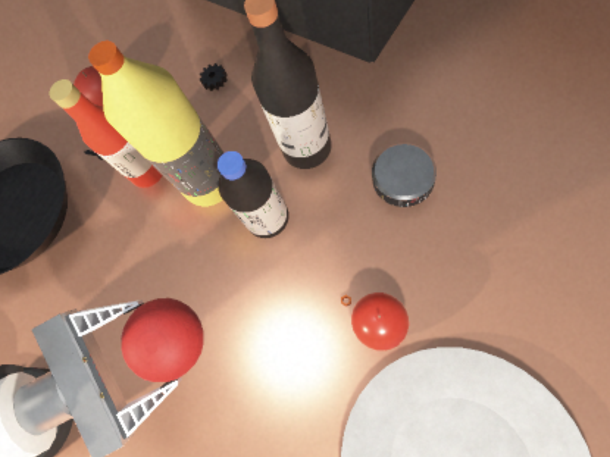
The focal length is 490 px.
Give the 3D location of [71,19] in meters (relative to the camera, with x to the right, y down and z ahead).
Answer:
(-0.460, -0.411, 0.906)

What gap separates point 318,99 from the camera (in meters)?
0.596

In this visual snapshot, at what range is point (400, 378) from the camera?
0.607 meters

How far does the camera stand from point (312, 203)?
0.709 metres

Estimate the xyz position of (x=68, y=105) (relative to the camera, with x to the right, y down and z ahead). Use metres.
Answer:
(-0.284, -0.148, 0.559)

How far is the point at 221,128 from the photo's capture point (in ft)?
2.536

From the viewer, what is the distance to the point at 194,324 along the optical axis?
418mm

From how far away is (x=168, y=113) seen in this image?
51.8 centimetres

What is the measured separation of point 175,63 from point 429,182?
48.7 centimetres

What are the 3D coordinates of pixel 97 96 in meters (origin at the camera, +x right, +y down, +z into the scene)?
(-0.340, -0.217, 0.765)

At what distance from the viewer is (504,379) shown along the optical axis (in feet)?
1.937

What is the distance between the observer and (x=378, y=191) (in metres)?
0.677

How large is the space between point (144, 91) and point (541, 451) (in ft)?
1.894

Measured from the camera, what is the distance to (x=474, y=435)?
0.587m
